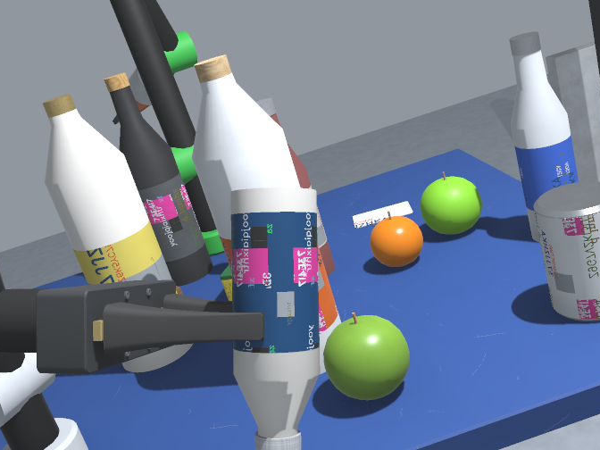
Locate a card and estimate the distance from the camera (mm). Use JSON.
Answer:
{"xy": [381, 214], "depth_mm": 1048}

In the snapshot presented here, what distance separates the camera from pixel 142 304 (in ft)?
1.62

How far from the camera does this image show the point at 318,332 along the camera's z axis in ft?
1.50

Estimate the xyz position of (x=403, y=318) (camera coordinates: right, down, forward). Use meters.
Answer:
(0.108, 0.098, 0.749)

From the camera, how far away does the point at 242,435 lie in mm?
636

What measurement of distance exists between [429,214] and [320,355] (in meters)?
0.28

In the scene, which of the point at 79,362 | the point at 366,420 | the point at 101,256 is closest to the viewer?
the point at 79,362

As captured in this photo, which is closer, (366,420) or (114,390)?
(366,420)

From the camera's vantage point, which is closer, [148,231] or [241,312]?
[241,312]

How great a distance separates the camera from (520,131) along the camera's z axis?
77.5 cm

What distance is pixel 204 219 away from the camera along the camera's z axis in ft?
3.57

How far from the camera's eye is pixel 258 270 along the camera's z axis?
44.0 cm

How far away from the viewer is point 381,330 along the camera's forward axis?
1.995 feet

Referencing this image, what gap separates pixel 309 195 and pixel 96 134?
379 mm

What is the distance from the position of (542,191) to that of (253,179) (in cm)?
34.9

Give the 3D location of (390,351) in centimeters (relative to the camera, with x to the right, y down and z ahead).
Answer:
(7.6, 10.6, 60.0)

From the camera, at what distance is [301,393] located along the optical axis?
0.45m

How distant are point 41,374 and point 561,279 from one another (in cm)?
47.4

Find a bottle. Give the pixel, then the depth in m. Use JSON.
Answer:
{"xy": [102, 212], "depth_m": 0.740}
